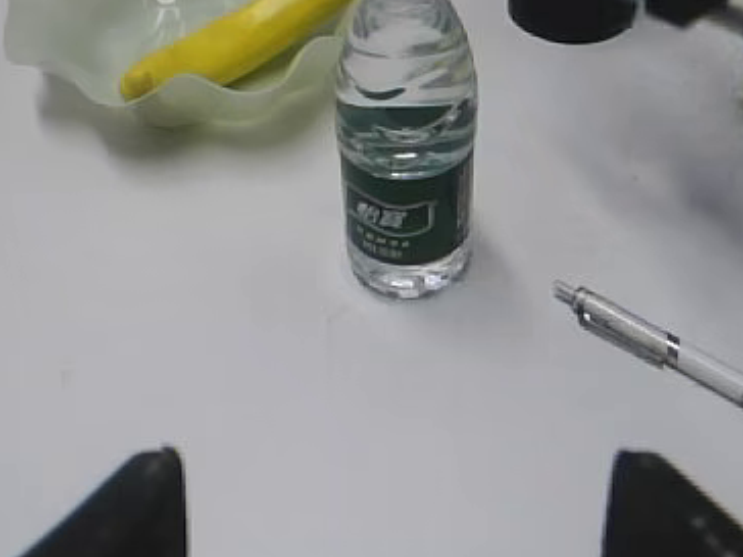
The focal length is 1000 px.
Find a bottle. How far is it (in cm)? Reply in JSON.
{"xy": [407, 86], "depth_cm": 37.4}
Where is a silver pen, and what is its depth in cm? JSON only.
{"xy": [599, 315], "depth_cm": 44.0}
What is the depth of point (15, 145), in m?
0.542
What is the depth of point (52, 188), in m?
0.518
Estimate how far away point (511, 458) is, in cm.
40.0
